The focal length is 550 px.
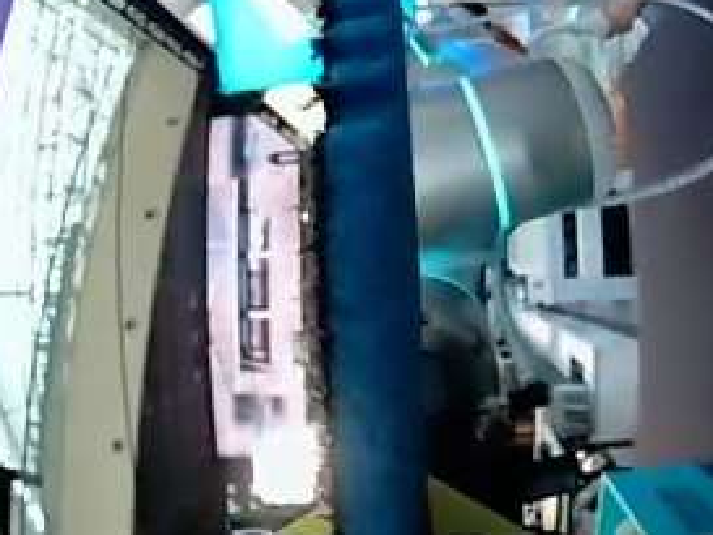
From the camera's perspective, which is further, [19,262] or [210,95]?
[210,95]

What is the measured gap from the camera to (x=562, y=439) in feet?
7.150

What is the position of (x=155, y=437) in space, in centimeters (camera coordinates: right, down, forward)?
(-225.7, 186.6, 566.5)

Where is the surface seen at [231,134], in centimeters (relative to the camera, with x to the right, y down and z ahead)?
(-157.8, -165.2, 664.8)

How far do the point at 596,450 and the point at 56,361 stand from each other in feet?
15.610

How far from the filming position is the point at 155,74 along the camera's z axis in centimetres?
575.0

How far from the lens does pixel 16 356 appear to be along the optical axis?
14.654ft

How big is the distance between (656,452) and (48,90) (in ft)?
17.849

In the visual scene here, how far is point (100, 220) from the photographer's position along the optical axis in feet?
17.237

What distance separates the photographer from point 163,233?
19.622 feet

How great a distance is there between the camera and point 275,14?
1.560 meters

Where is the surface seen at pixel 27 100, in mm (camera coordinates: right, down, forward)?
(-3081, -1533, 4314)

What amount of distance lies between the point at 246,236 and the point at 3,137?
10.224ft

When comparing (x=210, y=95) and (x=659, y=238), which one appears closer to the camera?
(x=659, y=238)

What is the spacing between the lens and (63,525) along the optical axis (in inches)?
179.25

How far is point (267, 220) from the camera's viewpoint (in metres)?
6.547

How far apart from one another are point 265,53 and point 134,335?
4.698 m

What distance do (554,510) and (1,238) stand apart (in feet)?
15.876

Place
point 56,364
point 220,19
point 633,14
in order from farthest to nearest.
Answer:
1. point 56,364
2. point 220,19
3. point 633,14

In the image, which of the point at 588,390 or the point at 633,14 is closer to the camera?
the point at 633,14

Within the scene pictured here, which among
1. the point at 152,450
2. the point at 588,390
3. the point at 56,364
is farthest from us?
the point at 152,450

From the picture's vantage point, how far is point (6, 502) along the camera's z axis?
160.41 inches

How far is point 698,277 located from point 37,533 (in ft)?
18.685
